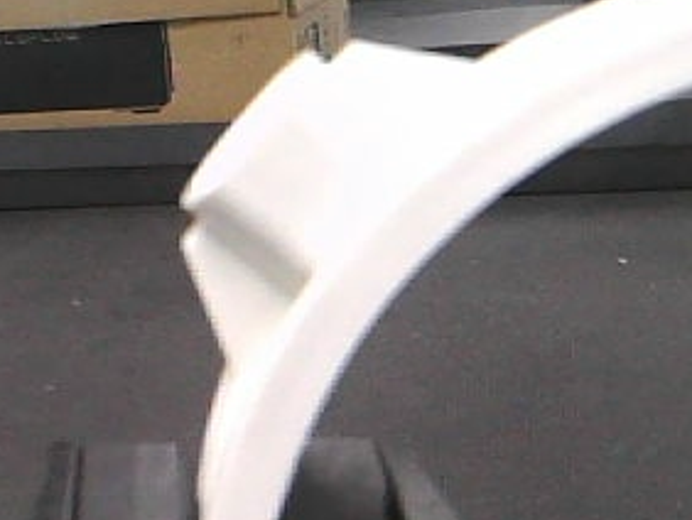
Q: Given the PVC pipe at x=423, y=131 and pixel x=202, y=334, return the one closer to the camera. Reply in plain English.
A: The PVC pipe at x=423, y=131 is closest.
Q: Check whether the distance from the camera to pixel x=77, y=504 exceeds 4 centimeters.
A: yep
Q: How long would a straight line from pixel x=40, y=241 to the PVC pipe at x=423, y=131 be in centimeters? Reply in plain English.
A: Around 94.5 centimeters, point to point.
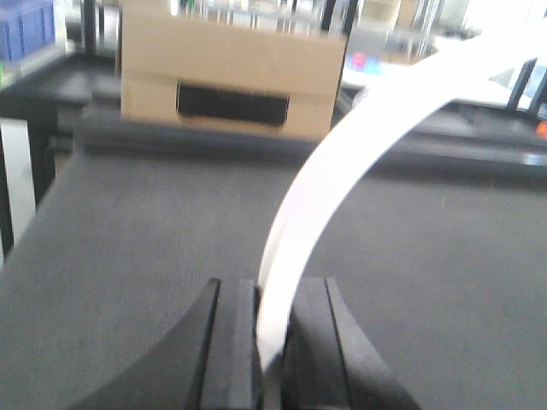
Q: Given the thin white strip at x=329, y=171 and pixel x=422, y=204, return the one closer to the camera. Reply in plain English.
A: The thin white strip at x=329, y=171 is closest.
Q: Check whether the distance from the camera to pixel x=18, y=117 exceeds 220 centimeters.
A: nope
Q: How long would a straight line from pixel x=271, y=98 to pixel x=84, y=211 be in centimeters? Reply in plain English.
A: Around 43.7 centimeters, point to point.
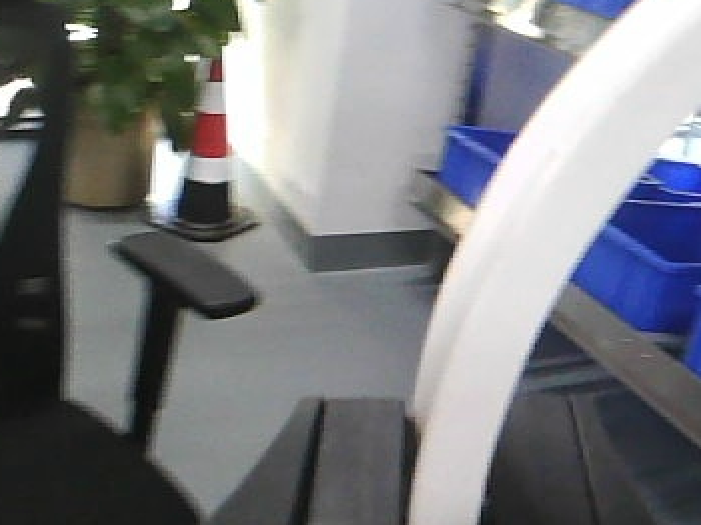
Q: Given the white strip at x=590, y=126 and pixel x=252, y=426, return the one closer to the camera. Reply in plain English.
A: The white strip at x=590, y=126 is closest.
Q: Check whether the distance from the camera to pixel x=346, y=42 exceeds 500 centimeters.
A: nope
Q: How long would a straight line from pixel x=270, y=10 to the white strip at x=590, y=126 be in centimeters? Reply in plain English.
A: Around 273.4 centimeters, point to point.
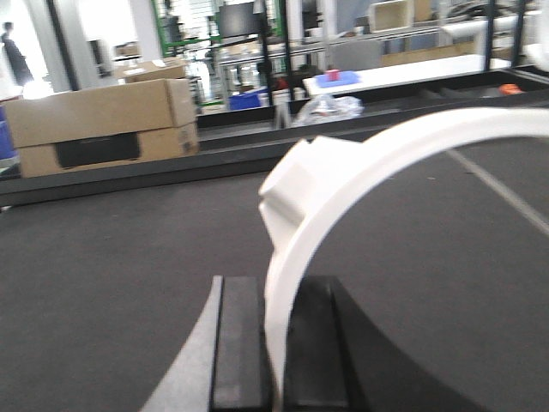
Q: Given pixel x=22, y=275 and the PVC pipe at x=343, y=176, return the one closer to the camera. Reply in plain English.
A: The PVC pipe at x=343, y=176 is closest.
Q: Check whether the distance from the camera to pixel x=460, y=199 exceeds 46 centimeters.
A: yep
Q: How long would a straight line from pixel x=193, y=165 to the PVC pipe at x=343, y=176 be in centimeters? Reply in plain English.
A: Around 109.0 centimeters, point to point.
